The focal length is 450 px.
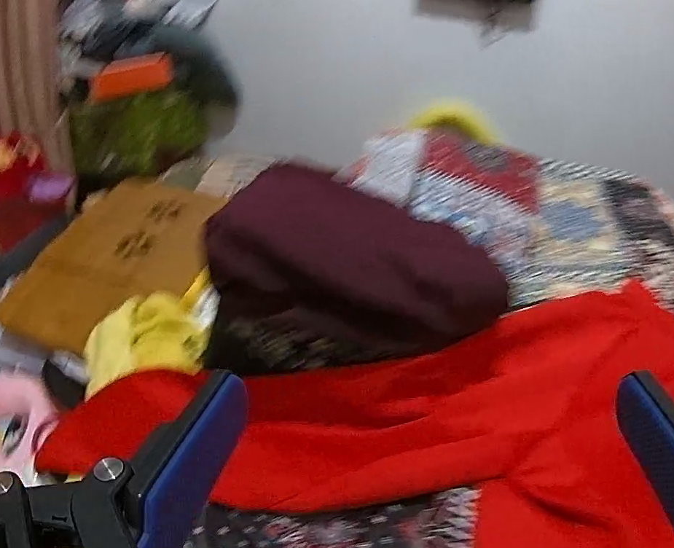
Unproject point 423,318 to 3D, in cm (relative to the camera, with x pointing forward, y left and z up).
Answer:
(34.4, -6.7, -3.5)

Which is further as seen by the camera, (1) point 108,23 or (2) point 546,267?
(1) point 108,23

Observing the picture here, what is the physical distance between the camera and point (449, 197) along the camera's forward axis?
0.711 m

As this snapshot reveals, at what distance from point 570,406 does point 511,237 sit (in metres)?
0.391

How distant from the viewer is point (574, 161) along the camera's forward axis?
1419mm

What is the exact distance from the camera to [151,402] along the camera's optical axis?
38.6cm

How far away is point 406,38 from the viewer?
1.391 m

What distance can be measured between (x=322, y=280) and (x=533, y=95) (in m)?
1.381

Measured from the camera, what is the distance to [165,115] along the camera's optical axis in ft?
4.822

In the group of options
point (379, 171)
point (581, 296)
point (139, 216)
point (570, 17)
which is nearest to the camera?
point (581, 296)

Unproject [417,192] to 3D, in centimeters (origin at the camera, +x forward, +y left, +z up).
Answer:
(70.4, -12.8, 13.3)

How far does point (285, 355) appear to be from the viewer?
364mm

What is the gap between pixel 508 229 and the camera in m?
0.700

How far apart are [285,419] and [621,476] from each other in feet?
0.942

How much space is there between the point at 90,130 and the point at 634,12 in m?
1.967

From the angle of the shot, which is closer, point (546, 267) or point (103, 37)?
point (546, 267)

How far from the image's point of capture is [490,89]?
54.77 inches

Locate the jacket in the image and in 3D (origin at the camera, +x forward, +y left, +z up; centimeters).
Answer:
(502, 420), at (34.6, -13.5, -12.6)
